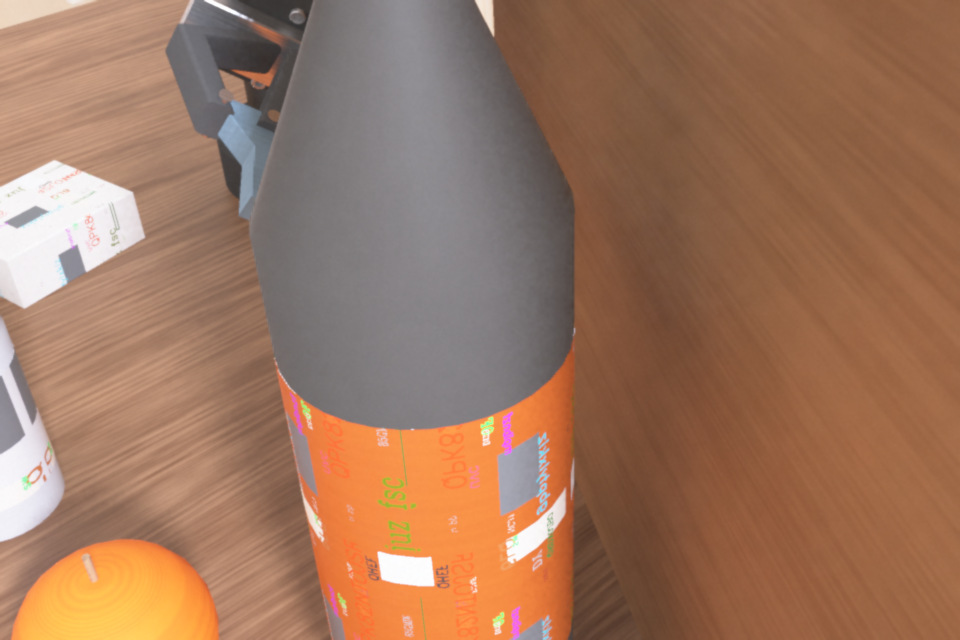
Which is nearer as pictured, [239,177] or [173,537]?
[173,537]

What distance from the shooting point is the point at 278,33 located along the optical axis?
33.9 centimetres

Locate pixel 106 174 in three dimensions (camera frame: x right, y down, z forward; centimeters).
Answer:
(-22.6, -8.8, 66.8)

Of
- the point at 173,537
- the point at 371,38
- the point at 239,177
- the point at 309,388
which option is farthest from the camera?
the point at 239,177

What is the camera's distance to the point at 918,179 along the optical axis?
16.7 centimetres

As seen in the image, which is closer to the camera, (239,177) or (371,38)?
(371,38)

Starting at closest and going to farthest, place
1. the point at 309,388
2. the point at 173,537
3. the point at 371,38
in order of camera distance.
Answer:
the point at 371,38, the point at 309,388, the point at 173,537

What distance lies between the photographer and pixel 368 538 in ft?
0.906

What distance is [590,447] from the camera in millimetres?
408

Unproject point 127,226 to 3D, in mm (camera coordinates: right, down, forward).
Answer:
(-190, -50, 594)

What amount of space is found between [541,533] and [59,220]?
14.92 inches

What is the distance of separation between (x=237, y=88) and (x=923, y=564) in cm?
65.3

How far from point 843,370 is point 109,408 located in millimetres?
374

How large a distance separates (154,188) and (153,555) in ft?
1.142

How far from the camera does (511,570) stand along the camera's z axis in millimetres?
287

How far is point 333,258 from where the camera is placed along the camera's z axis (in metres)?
0.229

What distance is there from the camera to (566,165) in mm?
372

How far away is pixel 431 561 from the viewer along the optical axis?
27.6 centimetres

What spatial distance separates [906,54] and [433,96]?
92 millimetres

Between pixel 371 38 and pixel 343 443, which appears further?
pixel 343 443

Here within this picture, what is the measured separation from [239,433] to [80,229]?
0.554 ft

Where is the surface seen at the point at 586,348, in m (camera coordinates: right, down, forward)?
(0.038, 0.010, 0.388)

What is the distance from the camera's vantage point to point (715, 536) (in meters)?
0.287
